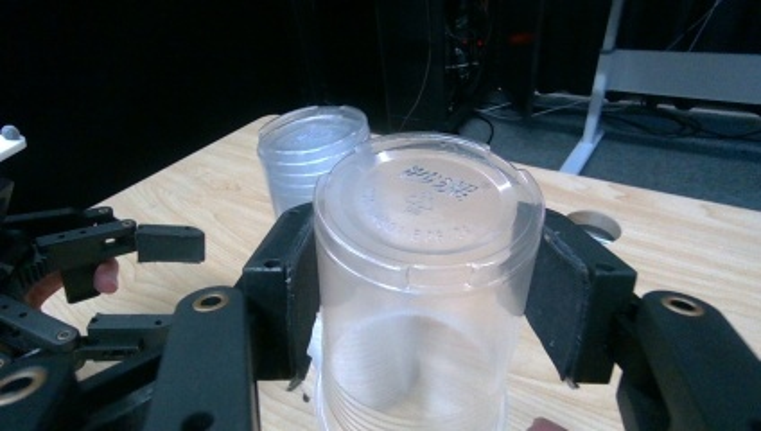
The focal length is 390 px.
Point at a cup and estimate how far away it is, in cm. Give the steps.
Pixel: (429, 209)
Endpoints: (320, 281), (528, 281)
Size in the image = 528 - 320 = 208 px
Real size ~ 4.5 cm
Depth = focal length * real size / size in the image = 390 * 4.5 / 208 = 8.4 cm
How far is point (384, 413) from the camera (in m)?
0.092
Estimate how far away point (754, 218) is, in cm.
35.0
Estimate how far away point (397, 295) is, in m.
0.075
